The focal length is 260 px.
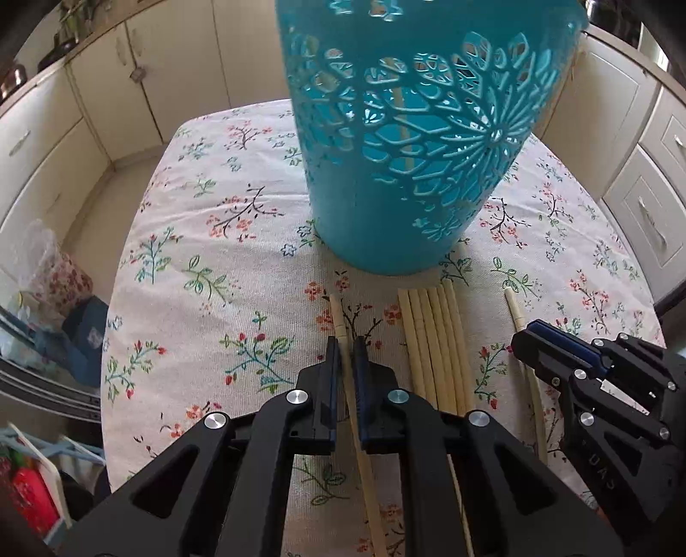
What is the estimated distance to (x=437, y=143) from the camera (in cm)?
7.0

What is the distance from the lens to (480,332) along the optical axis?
13.4cm

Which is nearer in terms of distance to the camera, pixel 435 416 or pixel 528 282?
pixel 435 416

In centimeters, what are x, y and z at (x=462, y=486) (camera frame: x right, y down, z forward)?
(3.5, 6.0, 5.2)

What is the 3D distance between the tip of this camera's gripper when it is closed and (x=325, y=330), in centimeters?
1.2

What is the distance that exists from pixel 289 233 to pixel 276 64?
36.76 inches

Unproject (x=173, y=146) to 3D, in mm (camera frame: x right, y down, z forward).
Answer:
(-185, -146, 222)

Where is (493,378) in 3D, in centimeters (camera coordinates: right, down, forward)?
(8.4, 5.5, 12.0)

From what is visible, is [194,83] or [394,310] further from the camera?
[194,83]

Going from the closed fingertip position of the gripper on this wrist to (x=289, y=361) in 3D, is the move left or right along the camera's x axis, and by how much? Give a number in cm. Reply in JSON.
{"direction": "left", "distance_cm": 2.6}

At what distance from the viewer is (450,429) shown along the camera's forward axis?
69mm

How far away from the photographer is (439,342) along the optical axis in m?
0.13

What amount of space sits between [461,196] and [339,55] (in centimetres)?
6.9

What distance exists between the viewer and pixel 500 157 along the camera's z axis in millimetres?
76

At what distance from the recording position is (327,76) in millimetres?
61

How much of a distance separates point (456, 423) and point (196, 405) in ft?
0.39

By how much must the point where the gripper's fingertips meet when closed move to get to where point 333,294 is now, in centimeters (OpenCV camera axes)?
(-0.4, -2.6, 1.5)

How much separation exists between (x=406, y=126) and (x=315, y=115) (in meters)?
0.03

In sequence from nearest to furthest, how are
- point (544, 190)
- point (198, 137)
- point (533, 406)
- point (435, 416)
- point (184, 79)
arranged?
1. point (435, 416)
2. point (533, 406)
3. point (544, 190)
4. point (198, 137)
5. point (184, 79)

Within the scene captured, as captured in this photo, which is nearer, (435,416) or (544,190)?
(435,416)

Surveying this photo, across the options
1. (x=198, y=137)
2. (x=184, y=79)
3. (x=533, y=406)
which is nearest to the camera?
(x=533, y=406)

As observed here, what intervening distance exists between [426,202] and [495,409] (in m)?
0.11

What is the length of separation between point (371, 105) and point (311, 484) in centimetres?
14.9

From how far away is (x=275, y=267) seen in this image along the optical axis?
0.500 feet

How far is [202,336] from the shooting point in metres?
0.13

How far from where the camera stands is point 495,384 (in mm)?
118

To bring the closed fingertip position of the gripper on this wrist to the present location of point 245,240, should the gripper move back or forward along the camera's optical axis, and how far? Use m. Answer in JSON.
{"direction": "forward", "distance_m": 0.031}
